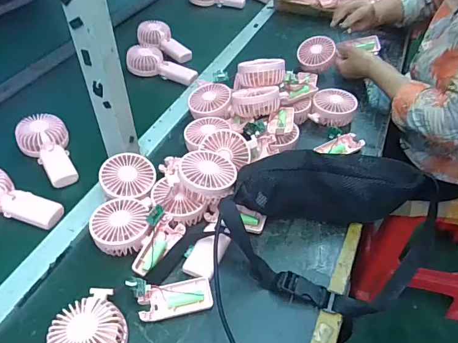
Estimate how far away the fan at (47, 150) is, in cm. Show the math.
Edges: (37, 113), (56, 188)
Physical size ≈ 13.9 cm
Size in pixels = √((56 − 37)² + (188 − 113)²) = 77 px
Focal length ≈ 380 px
Distance from the camera = focal length × physical size / size in pixels = 380 × 13.9 / 77 = 68.6 cm
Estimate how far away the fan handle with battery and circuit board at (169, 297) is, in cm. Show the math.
Edges: (125, 285), (210, 284)
Physical size ≈ 10.9 cm
Size in pixels = √((210 − 125)² + (285 − 284)²) = 85 px
Distance from the camera = focal length × physical size / size in pixels = 380 × 10.9 / 85 = 48.7 cm
